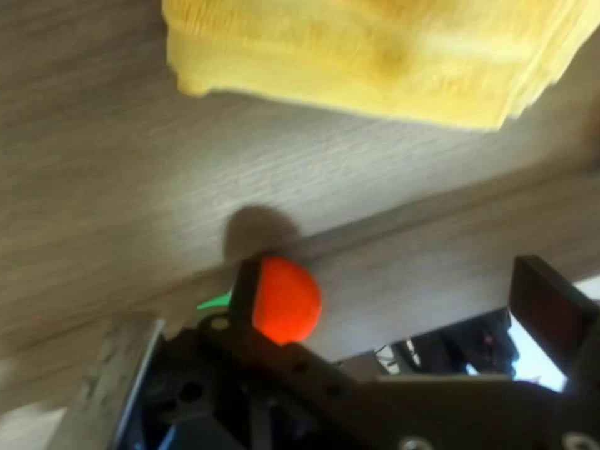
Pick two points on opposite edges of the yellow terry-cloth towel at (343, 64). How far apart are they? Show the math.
Actual span ≈ 16.7 cm
Endpoints: (170, 64), (567, 64)
Span in the image = 567 − 170 = 397 px
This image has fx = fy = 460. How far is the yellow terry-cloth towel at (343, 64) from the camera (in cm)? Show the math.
Distance = focal length × actual span ÷ span in the image = 460 × 16.7 ÷ 397 = 19.4 cm
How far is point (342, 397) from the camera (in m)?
0.082
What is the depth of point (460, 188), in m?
0.263
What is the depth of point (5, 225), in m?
0.215
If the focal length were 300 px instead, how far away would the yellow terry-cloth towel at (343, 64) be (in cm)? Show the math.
Distance = focal length × actual span ÷ span in the image = 300 × 16.7 ÷ 397 = 12.6 cm
